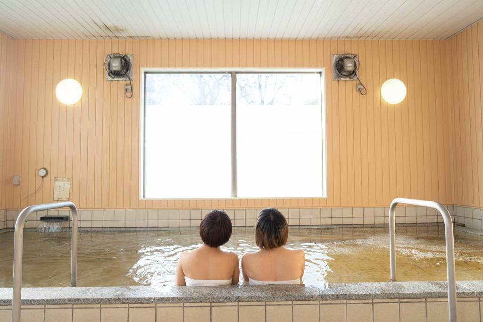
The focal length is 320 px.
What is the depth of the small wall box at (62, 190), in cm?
492.2
